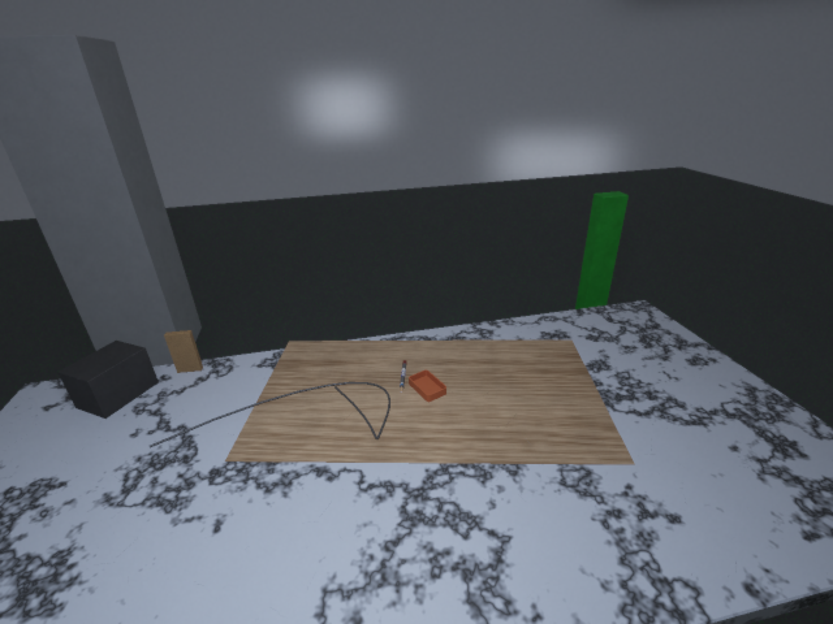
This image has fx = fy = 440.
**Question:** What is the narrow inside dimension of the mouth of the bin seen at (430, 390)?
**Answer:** About 3.8 centimeters

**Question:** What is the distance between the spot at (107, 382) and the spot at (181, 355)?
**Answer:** About 12.7 centimeters

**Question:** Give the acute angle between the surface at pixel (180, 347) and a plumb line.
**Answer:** About 0°

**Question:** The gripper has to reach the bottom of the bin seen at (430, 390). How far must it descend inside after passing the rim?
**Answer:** About 1.2 centimeters

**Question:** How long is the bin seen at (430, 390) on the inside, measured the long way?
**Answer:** About 6.1 centimeters

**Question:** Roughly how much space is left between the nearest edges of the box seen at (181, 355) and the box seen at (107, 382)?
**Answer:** About 3.6 centimeters

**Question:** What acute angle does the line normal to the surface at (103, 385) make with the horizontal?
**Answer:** About 0°

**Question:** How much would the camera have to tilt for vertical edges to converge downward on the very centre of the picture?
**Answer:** About 61°

